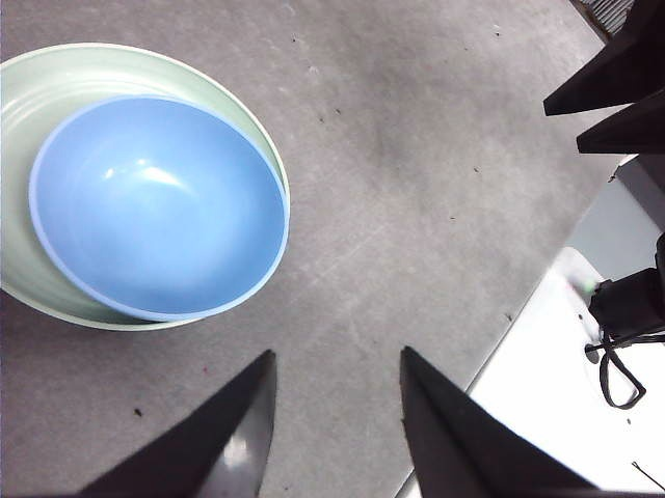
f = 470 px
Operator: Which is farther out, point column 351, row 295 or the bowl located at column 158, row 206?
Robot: point column 351, row 295
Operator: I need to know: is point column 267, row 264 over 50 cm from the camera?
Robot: No.
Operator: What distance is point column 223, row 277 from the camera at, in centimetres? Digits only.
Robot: 30.0
